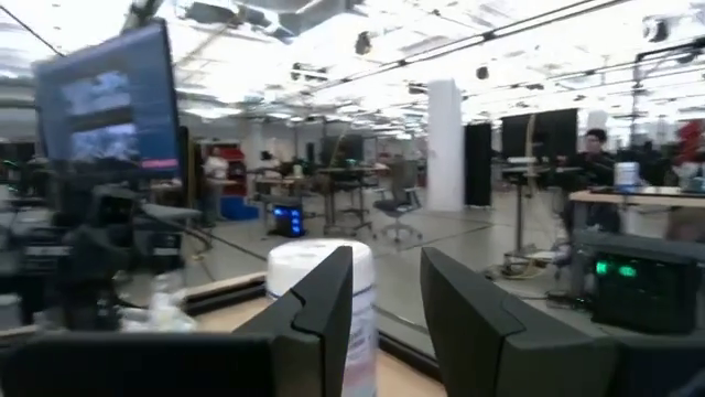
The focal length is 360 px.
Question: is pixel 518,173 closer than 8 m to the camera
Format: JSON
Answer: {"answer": true}

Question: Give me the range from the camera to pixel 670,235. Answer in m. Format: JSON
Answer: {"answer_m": 2.87}

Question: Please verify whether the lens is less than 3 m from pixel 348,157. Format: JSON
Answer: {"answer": false}

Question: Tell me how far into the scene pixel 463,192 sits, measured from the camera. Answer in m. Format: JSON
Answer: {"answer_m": 6.02}

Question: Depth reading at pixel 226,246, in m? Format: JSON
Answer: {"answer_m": 4.87}

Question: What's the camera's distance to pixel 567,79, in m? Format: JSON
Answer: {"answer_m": 5.15}

